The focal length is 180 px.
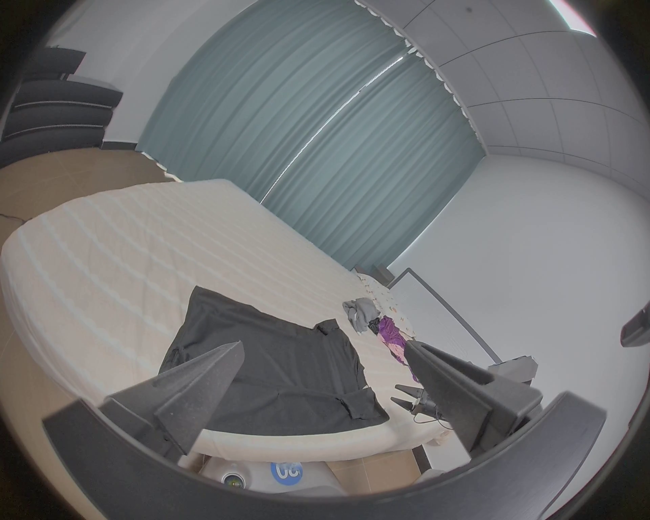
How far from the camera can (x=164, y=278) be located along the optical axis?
318 millimetres

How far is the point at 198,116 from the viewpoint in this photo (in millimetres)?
1156

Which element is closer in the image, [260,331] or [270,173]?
[260,331]

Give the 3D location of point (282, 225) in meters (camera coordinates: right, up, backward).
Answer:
(-0.317, 0.266, -1.339)

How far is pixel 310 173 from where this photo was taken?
5.226ft

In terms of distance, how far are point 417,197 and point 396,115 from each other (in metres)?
0.939

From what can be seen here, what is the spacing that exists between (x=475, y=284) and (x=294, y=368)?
5.214ft

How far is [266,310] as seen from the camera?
51.0 centimetres

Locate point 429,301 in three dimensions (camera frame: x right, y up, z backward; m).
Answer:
(1.006, -0.390, -1.487)

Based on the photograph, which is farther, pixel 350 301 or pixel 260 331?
pixel 350 301

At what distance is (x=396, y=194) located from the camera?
71.00 inches

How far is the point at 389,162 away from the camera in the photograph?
1.631 m

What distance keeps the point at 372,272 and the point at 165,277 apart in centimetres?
213.6

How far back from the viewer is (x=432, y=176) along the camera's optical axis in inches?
69.08

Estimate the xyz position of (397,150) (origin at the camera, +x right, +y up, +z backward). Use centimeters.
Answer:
(77.9, 115.4, -157.6)

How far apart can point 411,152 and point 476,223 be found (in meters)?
1.031

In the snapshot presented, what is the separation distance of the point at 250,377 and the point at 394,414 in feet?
1.774

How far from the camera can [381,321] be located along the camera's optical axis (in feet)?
3.285

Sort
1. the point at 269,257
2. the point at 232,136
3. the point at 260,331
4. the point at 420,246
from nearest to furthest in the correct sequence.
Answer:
the point at 260,331, the point at 269,257, the point at 232,136, the point at 420,246

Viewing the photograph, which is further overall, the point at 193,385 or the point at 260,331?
the point at 260,331

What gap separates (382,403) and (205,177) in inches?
83.85

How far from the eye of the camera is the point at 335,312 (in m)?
0.820

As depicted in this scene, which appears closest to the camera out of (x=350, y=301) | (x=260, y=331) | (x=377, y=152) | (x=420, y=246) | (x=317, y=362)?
(x=260, y=331)
